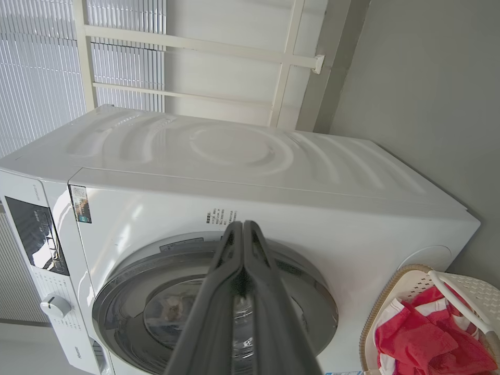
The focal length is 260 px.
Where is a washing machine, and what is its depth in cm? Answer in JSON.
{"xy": [127, 188], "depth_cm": 38.6}
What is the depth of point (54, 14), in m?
1.021
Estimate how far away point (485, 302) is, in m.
0.334
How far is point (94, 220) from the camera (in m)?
0.408
